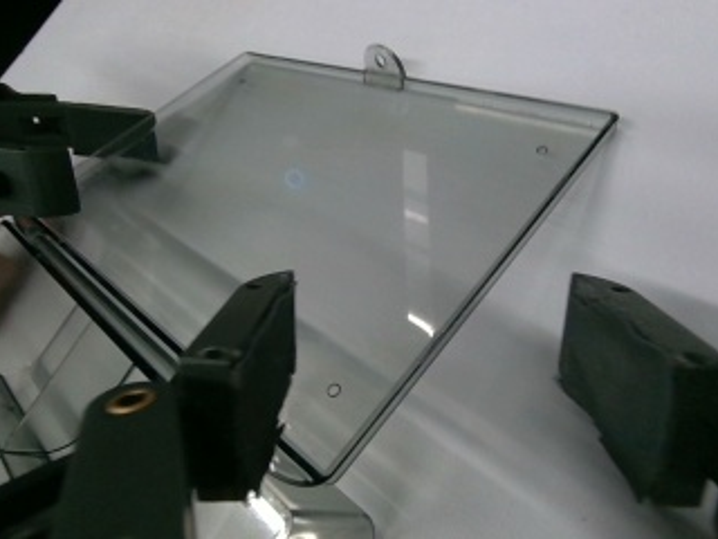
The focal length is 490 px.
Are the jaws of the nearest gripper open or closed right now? They are open.
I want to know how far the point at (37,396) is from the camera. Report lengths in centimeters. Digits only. 20.8
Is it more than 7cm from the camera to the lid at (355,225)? yes
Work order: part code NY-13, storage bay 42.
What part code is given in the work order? Part code NY-13
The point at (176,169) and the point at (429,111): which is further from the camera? point at (176,169)
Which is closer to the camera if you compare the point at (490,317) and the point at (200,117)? point at (490,317)
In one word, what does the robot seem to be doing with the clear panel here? Opening
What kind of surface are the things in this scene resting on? They are on a plain white surface.
